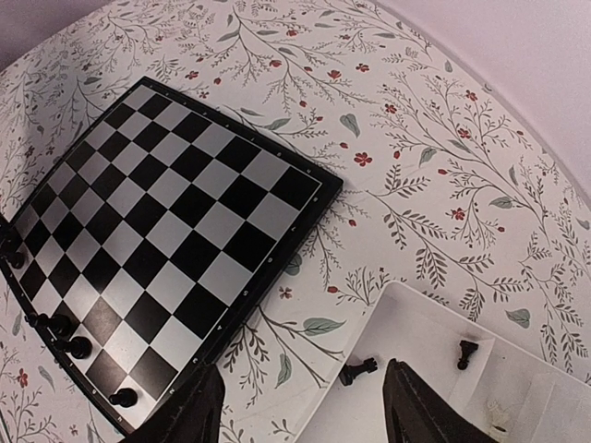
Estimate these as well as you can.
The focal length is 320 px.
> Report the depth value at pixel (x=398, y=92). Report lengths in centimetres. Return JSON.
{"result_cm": 34}
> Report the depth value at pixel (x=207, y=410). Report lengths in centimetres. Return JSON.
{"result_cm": 8}
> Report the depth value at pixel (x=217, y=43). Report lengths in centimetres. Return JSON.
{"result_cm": 38}
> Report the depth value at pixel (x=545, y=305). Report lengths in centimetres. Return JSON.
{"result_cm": 23}
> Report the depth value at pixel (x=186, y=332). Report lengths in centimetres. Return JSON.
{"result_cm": 22}
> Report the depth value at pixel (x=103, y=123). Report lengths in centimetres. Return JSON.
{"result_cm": 30}
